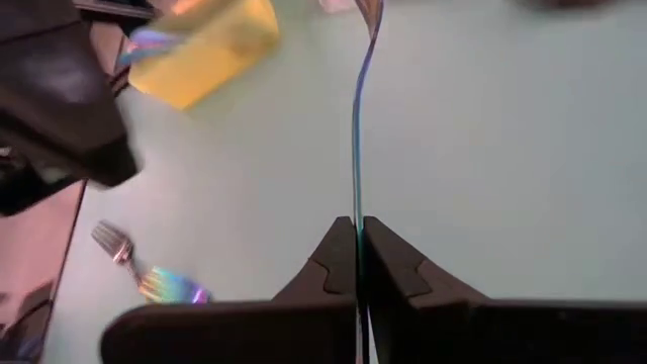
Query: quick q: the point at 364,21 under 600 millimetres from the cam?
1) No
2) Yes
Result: 2)
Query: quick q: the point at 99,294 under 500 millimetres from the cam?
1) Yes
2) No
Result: 1)
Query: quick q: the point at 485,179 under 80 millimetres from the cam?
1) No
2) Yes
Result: 1)
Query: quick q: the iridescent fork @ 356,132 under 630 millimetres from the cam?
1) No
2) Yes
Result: 2)
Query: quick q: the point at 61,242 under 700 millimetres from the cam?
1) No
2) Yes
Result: 2)
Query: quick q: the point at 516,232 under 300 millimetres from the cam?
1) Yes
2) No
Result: 1)
